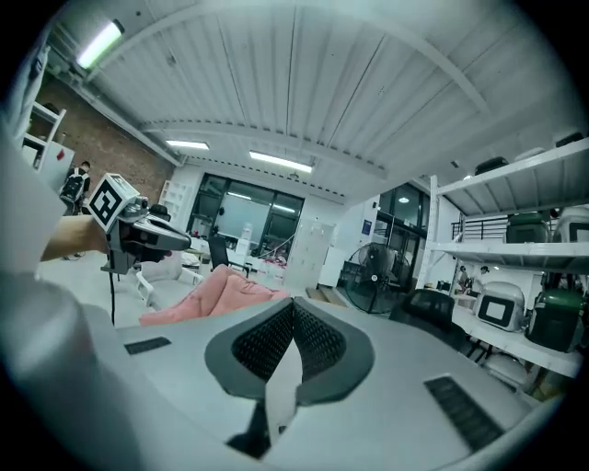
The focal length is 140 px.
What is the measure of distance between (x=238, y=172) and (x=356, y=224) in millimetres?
3920

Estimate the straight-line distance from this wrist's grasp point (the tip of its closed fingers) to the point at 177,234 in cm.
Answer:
25.2

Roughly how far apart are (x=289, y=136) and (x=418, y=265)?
6.052 m

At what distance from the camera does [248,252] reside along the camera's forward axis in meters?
3.731

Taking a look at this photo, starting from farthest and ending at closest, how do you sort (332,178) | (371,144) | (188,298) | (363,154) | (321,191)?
(321,191) > (332,178) > (363,154) > (371,144) > (188,298)

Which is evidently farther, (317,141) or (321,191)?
(321,191)

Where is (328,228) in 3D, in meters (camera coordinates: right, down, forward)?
(0.808, -0.087, 3.619)

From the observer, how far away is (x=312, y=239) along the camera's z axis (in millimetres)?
3564

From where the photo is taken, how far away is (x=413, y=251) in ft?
14.504

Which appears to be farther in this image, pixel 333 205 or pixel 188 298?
pixel 333 205

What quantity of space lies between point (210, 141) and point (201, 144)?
700 millimetres

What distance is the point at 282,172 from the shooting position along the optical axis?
3.630 metres

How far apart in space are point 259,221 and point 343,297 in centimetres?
313.2

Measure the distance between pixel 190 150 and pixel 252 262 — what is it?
3864 mm

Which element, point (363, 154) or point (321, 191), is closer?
point (363, 154)

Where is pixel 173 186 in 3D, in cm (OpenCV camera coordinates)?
(-379.0, -139.8, 333.5)

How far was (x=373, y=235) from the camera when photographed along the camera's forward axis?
4.307 m

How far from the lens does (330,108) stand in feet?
4.444

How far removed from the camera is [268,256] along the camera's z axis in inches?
158.23

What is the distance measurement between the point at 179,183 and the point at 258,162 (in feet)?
8.471

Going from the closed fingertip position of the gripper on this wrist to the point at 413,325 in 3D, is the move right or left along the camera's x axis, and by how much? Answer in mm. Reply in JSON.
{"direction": "right", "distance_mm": 685}

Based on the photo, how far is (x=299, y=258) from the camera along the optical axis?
3518 millimetres

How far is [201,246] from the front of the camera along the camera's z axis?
339.6cm

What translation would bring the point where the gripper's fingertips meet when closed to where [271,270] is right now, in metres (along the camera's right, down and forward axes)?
(-0.665, 0.945, 3.351)

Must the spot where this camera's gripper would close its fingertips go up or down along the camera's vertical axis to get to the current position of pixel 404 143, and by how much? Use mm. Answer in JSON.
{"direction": "up", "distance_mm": 1264}

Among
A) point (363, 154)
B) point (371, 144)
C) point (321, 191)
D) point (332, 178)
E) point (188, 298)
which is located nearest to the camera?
point (188, 298)

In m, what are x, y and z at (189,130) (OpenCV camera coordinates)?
(-2.076, -1.955, 1.918)
